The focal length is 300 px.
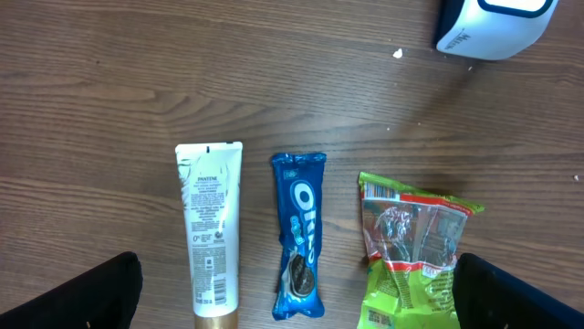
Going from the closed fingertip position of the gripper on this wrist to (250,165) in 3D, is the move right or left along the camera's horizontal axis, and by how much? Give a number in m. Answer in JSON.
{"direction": "left", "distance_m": 0.050}

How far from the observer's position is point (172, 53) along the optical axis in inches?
13.61

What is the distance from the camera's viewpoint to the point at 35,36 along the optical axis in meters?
0.341

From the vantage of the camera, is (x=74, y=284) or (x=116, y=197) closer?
(x=74, y=284)

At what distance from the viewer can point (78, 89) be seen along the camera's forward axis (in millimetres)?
345

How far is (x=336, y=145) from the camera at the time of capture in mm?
355

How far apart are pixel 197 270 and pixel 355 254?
0.185 meters

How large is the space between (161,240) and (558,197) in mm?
492

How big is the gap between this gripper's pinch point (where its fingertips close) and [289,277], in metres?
0.251

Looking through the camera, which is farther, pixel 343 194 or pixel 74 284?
pixel 343 194

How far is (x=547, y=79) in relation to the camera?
358 mm

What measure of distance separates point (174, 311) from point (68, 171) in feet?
0.690

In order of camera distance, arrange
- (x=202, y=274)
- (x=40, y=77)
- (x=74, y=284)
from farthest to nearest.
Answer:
(x=40, y=77), (x=202, y=274), (x=74, y=284)

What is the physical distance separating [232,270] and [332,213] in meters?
0.133

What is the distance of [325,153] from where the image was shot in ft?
1.165

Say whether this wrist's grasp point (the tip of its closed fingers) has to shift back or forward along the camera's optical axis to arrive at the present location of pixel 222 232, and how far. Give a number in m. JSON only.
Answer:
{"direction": "forward", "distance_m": 0.230}

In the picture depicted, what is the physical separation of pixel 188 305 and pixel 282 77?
0.979 ft

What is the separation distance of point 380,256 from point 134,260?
28.6 centimetres

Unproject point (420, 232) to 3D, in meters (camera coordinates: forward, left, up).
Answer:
(0.324, -0.139, -0.073)

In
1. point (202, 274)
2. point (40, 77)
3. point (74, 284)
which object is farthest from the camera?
point (40, 77)

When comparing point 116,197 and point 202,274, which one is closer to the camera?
point 202,274

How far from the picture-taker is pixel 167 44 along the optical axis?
0.345m

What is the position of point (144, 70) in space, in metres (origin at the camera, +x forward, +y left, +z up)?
(0.346, 0.174, 0.111)

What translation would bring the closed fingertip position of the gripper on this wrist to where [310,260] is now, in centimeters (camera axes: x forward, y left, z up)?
(22.5, -2.0, -6.8)

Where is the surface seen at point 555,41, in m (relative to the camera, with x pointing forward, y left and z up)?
(0.356, -0.318, 0.150)

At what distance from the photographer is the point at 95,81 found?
0.345 m

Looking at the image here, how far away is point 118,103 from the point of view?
347 mm
